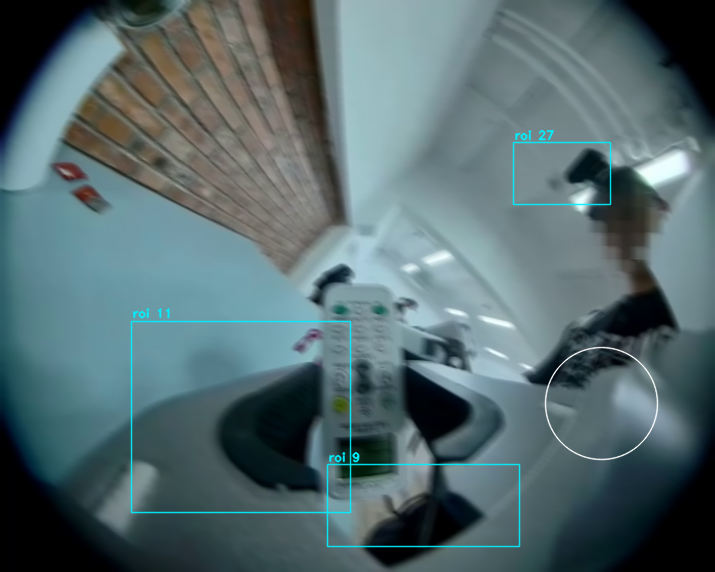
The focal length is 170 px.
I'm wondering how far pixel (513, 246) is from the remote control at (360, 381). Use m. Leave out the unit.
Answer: 2.89
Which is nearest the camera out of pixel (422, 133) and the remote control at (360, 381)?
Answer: remote control at (360, 381)
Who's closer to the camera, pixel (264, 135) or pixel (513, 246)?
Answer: pixel (264, 135)
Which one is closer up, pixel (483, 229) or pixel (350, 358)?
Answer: pixel (350, 358)
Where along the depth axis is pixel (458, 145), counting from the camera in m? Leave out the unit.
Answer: 1.62
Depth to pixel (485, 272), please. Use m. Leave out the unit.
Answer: 1.87
